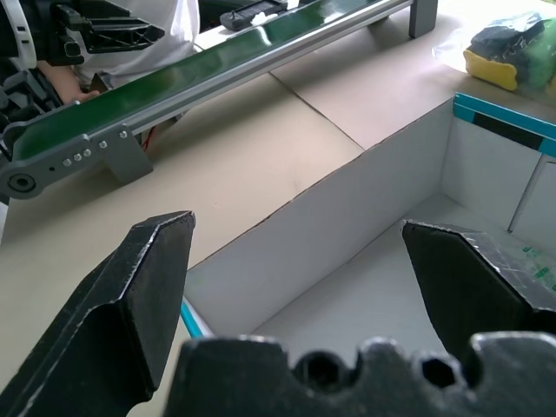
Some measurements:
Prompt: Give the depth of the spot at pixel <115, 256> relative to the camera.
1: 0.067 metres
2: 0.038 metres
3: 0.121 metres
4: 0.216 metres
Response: 1

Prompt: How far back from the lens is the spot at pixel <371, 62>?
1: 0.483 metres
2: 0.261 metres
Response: 1

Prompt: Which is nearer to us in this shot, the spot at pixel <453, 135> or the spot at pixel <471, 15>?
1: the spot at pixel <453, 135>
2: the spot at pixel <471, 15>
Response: 1

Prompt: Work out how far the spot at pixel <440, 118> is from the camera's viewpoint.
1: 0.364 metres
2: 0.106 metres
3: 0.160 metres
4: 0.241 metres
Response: 4

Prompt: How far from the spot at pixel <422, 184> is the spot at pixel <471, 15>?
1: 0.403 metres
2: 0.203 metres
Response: 1

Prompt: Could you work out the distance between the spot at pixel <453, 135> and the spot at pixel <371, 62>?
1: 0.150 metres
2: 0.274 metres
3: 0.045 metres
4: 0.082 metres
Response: 2

